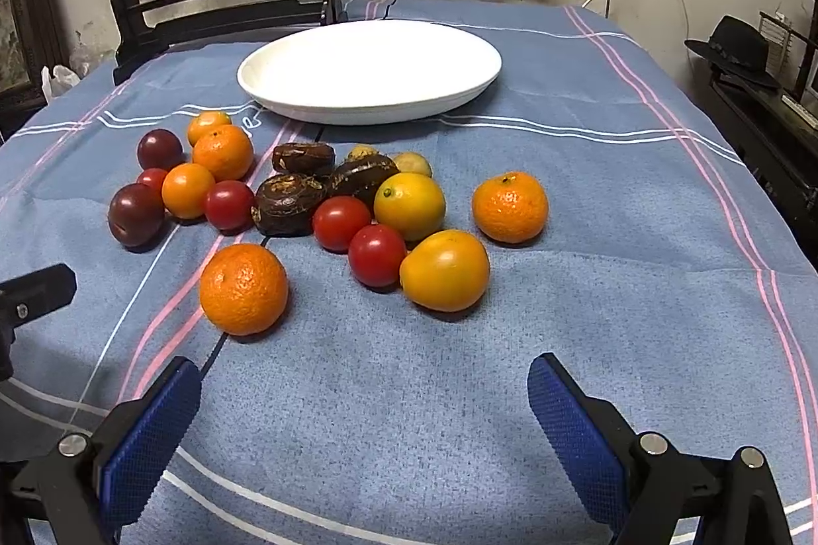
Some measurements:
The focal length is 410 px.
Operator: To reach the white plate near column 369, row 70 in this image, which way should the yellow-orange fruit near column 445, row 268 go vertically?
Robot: Up
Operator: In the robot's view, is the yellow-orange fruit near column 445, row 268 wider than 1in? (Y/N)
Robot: Y
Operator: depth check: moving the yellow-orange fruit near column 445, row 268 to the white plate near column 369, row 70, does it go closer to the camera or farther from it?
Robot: Farther
